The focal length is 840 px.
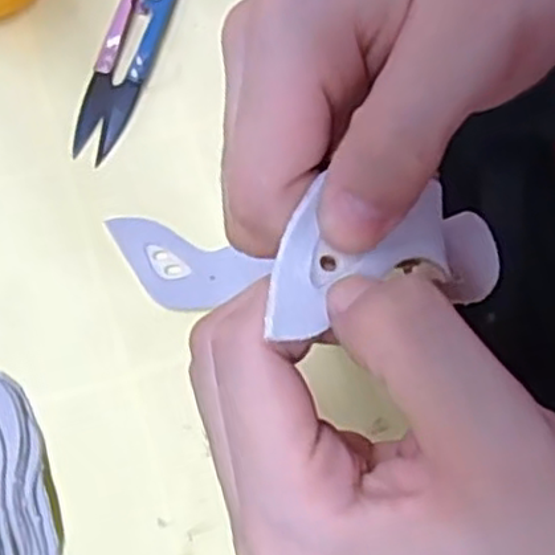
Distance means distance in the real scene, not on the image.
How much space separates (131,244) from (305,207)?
0.14 meters

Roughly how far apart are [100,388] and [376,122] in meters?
0.17

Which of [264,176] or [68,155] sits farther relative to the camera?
[68,155]

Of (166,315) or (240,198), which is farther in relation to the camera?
(166,315)

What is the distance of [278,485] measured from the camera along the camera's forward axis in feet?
0.55

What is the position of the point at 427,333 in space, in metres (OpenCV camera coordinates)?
(0.027, 0.010, 0.152)

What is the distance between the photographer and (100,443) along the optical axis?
0.979ft

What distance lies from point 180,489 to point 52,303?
81mm

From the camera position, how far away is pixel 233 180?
0.18m

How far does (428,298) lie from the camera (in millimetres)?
155

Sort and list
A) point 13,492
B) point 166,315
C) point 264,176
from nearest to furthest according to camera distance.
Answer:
point 264,176
point 13,492
point 166,315

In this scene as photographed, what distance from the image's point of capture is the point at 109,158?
0.31 meters

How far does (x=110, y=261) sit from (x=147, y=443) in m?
0.07

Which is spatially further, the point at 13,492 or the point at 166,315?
the point at 166,315

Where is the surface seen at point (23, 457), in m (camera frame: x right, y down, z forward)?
(-0.087, 0.061, 0.284)

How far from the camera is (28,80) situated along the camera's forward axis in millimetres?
318

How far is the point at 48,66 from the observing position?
0.32 meters

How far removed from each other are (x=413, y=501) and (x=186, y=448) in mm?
148

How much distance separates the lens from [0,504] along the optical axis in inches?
10.73

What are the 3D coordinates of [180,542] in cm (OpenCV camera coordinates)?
(-3.4, 9.3, 29.3)

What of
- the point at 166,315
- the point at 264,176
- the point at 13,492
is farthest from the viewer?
the point at 166,315

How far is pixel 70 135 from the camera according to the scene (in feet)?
1.04

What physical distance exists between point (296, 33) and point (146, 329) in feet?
0.52
